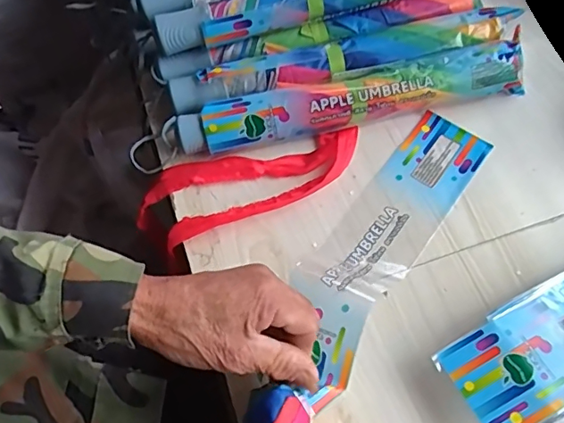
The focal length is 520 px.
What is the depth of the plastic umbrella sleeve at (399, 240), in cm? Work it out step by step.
Opposite edges: (472, 134), (309, 401)
Physical size ~ 27.9 cm
Apparent size = sqrt((472 - 309)**2 + (401 - 134)**2) = 313 px
Depth = focal length * physical size / apparent size = 520 * 27.9 / 313 = 46.4 cm
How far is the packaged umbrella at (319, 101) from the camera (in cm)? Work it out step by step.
Opposite edges: (164, 148), (523, 60)
Physical size ~ 36.8 cm
Apparent size = sqrt((523 - 164)**2 + (148 - 60)**2) = 370 px
Depth = focal length * physical size / apparent size = 520 * 36.8 / 370 = 51.7 cm
